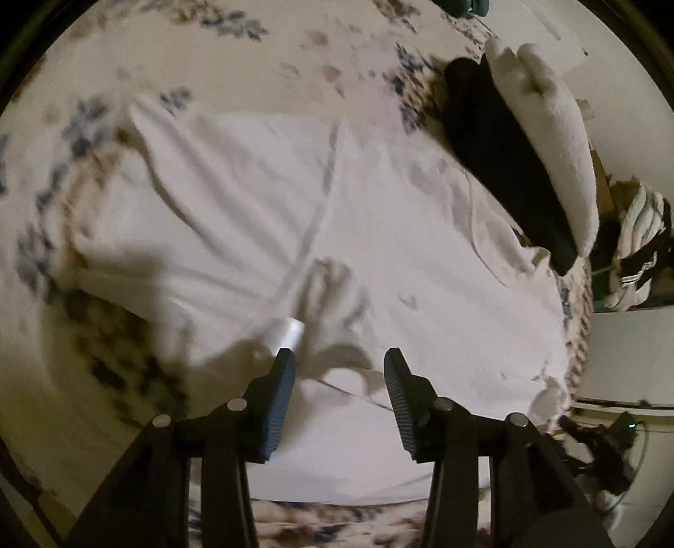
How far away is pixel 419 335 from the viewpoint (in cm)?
19.2

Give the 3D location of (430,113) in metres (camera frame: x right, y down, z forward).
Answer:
(0.103, -0.179, 0.236)

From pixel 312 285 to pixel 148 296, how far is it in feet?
0.336

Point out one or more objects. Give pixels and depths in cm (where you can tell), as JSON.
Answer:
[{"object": "white T-shirt", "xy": [378, 235], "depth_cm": 18.7}, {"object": "folded black garment", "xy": [501, 159], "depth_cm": 22.5}, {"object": "floral bed cover", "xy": [250, 48]}, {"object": "small white tag", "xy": [289, 331], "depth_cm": 15.3}]

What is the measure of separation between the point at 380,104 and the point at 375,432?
283 millimetres

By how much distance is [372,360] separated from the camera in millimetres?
173

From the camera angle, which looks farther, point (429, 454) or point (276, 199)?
point (276, 199)

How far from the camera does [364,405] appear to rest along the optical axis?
0.538 feet

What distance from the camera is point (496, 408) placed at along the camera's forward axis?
227 mm

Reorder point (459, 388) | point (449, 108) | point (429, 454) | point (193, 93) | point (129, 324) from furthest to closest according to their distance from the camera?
point (449, 108) > point (459, 388) > point (193, 93) > point (129, 324) > point (429, 454)

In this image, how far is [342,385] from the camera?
0.519 ft

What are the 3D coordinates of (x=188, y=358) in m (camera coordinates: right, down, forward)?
(-0.086, 0.048, 0.127)

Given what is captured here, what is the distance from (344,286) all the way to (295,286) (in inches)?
1.31

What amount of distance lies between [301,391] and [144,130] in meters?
0.207

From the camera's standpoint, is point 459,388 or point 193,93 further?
point 459,388

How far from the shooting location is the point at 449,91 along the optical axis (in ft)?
0.853

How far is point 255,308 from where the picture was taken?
14.7 cm

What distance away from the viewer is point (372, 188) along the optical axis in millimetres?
189
